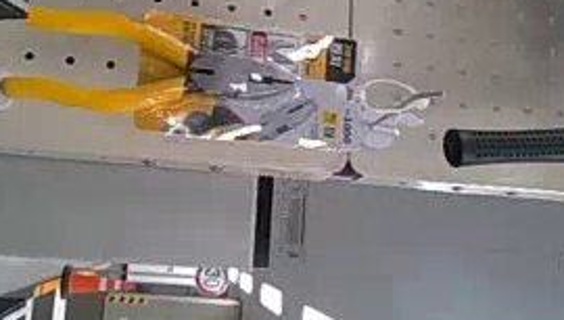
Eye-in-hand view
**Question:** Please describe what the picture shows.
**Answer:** The picture shows packaged pliers with yellow handles hanging against a perforated panel, with a dark textured handle-like object to the right, a grey surface below, and part of an orange and white printed or model road scene at the bottom left.

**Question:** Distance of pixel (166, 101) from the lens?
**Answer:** 24.6 cm.

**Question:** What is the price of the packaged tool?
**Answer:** The price of the packaged tool cannot be determined from the photo.

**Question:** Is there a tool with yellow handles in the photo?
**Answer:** Yes, a tool with yellow handles is visible.

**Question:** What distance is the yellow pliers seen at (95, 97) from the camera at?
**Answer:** 23.2 cm.

